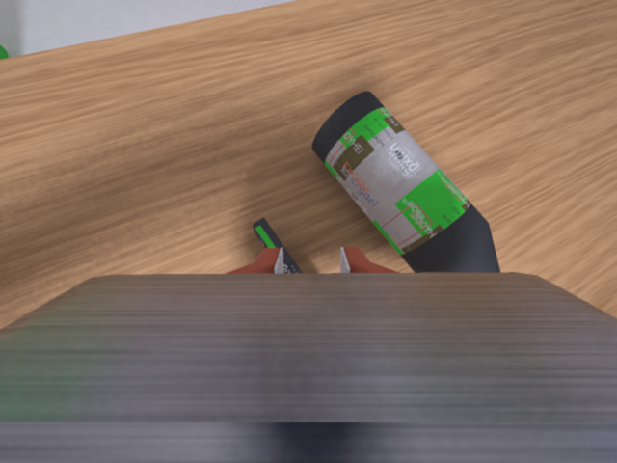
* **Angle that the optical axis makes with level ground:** 72 deg
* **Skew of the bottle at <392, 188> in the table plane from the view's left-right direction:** 51 deg
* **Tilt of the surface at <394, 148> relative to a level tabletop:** 5 deg
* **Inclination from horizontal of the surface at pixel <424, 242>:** 54 deg
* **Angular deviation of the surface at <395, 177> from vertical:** 62 deg
